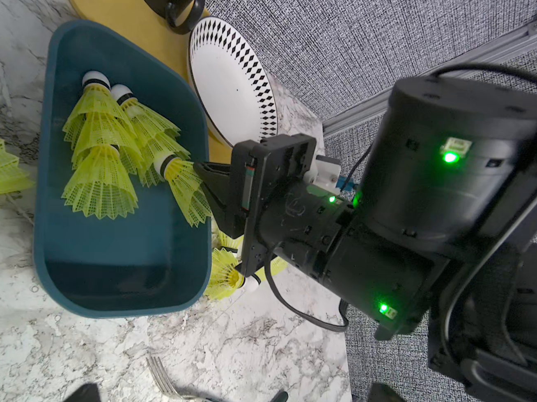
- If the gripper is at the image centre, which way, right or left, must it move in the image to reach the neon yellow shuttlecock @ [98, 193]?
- Left.
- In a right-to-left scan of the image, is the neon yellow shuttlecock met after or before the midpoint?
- After.
